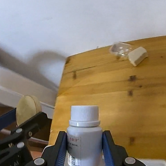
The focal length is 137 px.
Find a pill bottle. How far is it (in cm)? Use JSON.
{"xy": [84, 136], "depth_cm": 10.4}
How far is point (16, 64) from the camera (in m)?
0.686
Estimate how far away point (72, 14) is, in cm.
37.4
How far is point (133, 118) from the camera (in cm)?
34.4
